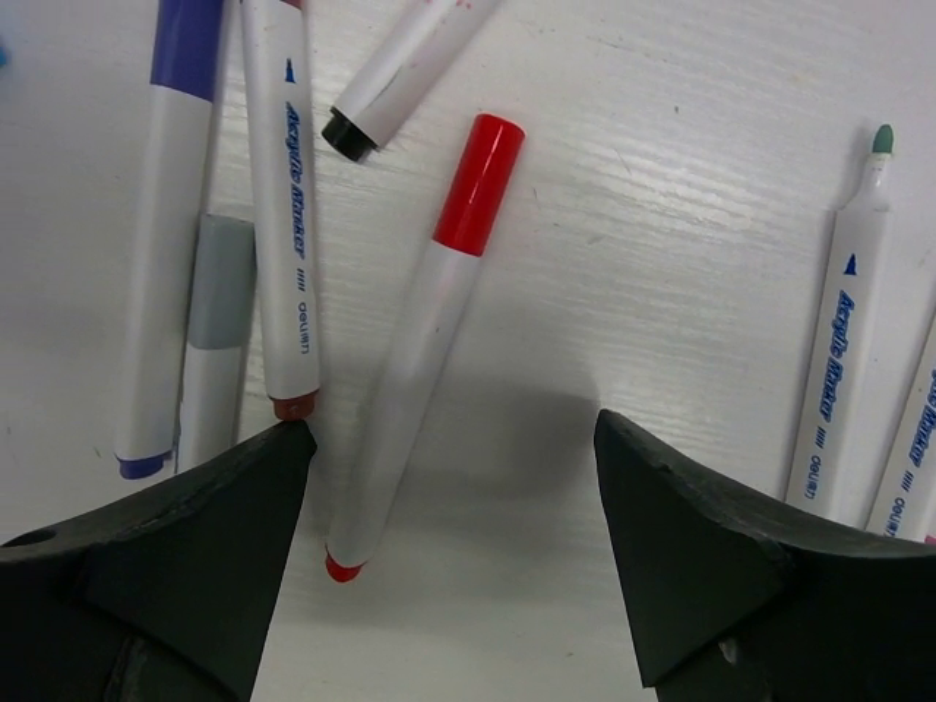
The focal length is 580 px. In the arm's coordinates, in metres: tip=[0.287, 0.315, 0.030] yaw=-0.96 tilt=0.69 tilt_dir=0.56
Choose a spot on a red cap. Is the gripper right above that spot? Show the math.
Red cap: pixel (492, 149)
Going straight down, the gripper lands at: (450, 428)
Offset right in the image ≈ 0.010 m
Offset up in the image ≈ 0.068 m
Image right, in the arm's axes = (cos(yaw), sin(yaw)) = (cos(-0.96), sin(-0.96)) = (0.574, -0.819)
Image up, in the arm's axes = (-sin(yaw), cos(yaw)) = (0.819, 0.574)
Move = offset right * image right + offset up * image up = 0.010 * (0.574, -0.819) + 0.068 * (0.819, 0.574) = (0.061, 0.031) m
Target = tip + move = (0.287, 0.315) + (0.061, 0.031) = (0.348, 0.346) m
Distance to move = sqrt(0.061^2 + 0.031^2) = 0.068 m
Lined up (within 0.02 m)? 0.068 >= 0.02, so no
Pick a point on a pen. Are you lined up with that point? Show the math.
Pen: pixel (446, 274)
Going straight down, the gripper lands at: (450, 428)
Offset right in the image ≈ 0.000 m
Offset up in the image ≈ 0.040 m
Image right, in the arm's axes = (cos(yaw), sin(yaw)) = (cos(-0.96), sin(-0.96)) = (0.574, -0.819)
Image up, in the arm's axes = (-sin(yaw), cos(yaw)) = (0.819, 0.574)
Move = offset right * image right + offset up * image up = 0.000 * (0.574, -0.819) + 0.040 * (0.819, 0.574) = (0.033, 0.023) m
Target = tip + move = (0.287, 0.315) + (0.033, 0.023) = (0.320, 0.338) m
Distance to move = sqrt(0.033^2 + 0.023^2) = 0.040 m
Lined up (within 0.02 m)? 0.040 >= 0.02, so no
